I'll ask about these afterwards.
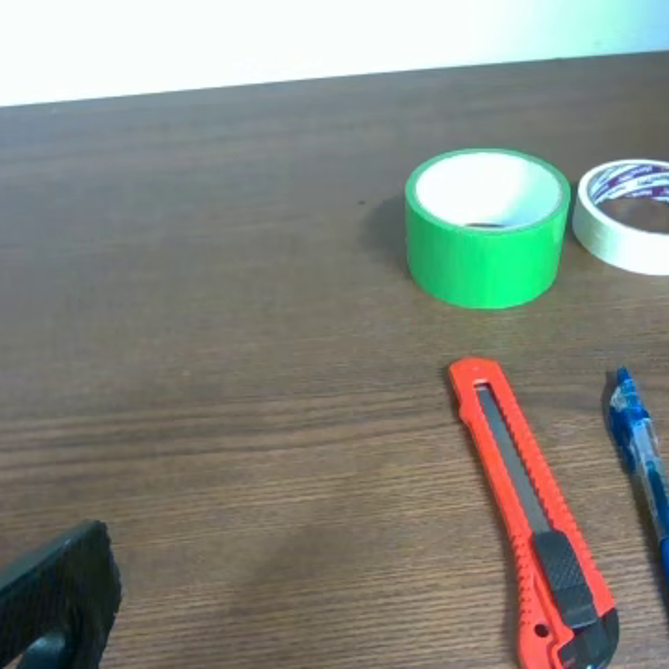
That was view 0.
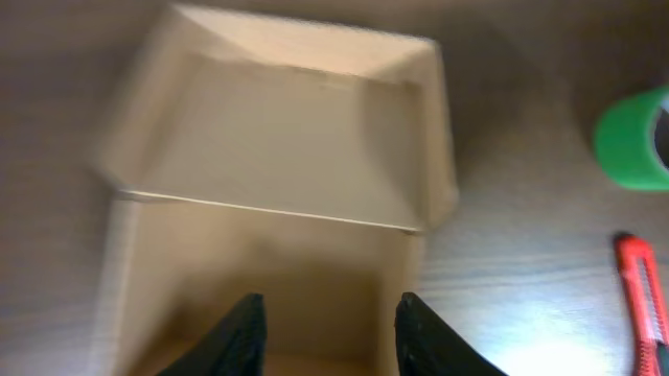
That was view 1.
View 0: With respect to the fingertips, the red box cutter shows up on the right side of the frame.
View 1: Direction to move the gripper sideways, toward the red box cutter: right.
